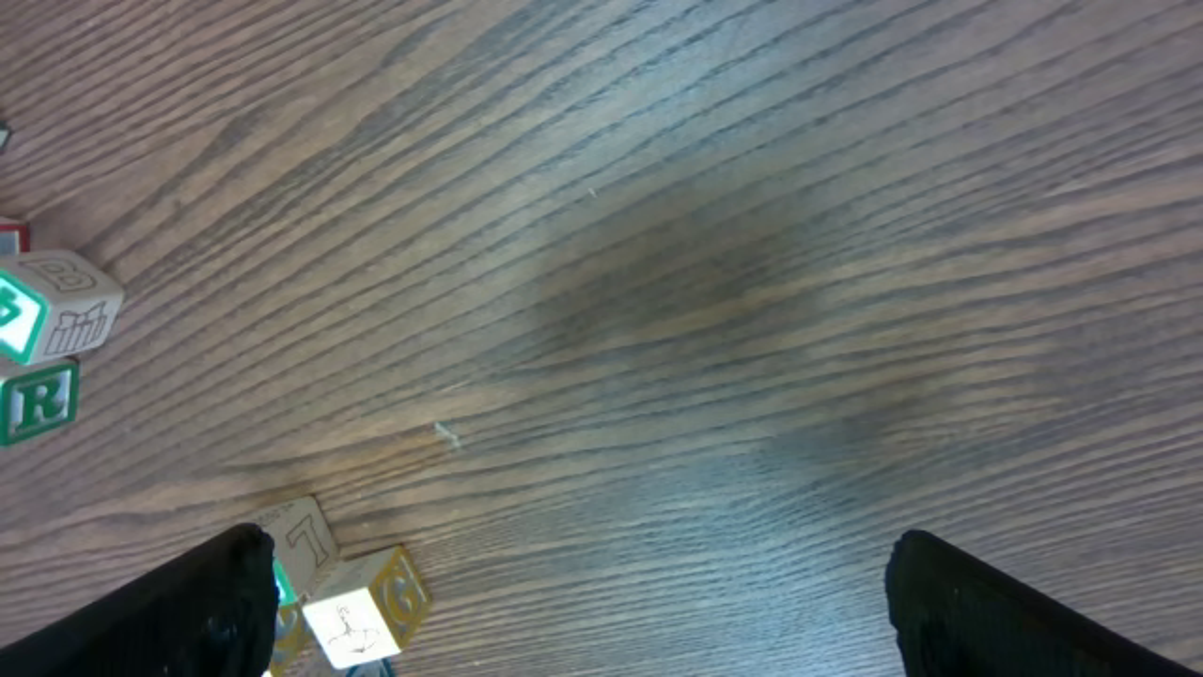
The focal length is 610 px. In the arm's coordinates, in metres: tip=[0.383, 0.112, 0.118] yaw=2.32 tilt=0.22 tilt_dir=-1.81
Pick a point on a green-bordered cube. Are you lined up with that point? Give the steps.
Green-bordered cube: pixel (61, 298)
Where the gripper would land: (641, 351)
Offset right in the image ≈ -0.208 m
Offset up in the image ≈ 0.017 m
Image right, in the arm's axes = (cos(yaw), sin(yaw)) = (cos(2.32), sin(2.32)) = (-0.681, 0.732)
Image up, in the arm's axes = (-sin(yaw), cos(yaw)) = (-0.732, -0.681)
Move = offset right × image right + offset up × image up = -0.208 × (-0.681, 0.732) + 0.017 × (-0.732, -0.681) = (0.129, -0.164) m
Target = tip + move = (0.383, 0.112) + (0.129, -0.164) = (0.512, -0.052) m
Distance to move = √(0.129² + (-0.164)²) = 0.209 m
Lined up (within 0.02 m)? 0.209 ≥ 0.02, so no
